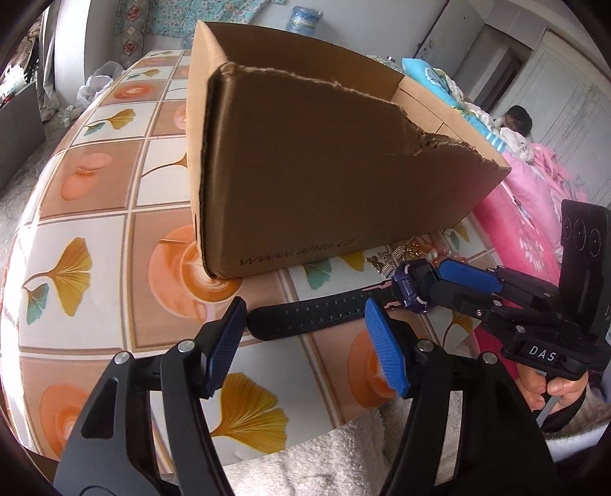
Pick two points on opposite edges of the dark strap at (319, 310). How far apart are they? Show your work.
Physical span ≈ 2.0 cm
Opposite edges: (317, 297), (323, 329)
Apparent span = √((323 - 317)² + (329 - 297)²) = 33 px
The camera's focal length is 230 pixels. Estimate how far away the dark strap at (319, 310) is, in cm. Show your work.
Distance = focal length · physical span / apparent span = 230 · 2.0 / 33 = 13.9 cm
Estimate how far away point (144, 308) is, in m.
0.102
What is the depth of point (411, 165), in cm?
9.7
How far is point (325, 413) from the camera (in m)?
0.104
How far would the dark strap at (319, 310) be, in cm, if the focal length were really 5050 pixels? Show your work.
Distance = focal length · physical span / apparent span = 5050 · 2.0 / 33 = 306.1 cm
